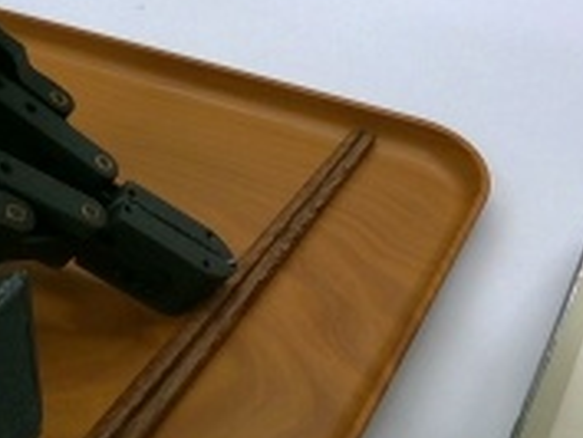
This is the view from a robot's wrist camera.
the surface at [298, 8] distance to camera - 36 centimetres
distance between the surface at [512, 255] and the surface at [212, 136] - 12 centimetres
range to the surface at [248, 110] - 29 centimetres
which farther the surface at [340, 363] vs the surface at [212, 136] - The surface at [212, 136]
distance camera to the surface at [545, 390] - 18 centimetres
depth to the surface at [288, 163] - 27 centimetres
